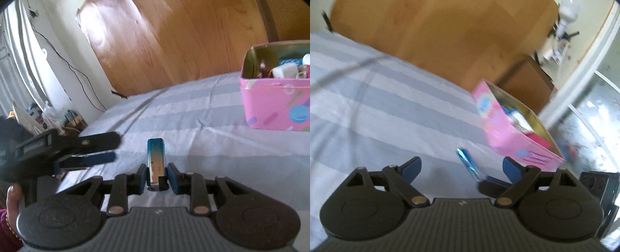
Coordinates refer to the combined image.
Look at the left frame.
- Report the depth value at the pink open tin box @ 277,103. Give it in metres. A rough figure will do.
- About 0.12 metres from the camera.
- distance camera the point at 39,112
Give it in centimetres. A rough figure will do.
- Approximately 105 centimetres.
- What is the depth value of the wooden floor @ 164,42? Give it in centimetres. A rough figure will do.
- The depth is 41 centimetres.
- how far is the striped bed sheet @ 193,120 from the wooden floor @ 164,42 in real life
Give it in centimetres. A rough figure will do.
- About 33 centimetres, straight-line.
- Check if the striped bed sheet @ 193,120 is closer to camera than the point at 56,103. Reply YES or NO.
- YES
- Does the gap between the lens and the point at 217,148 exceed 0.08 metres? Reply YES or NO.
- YES
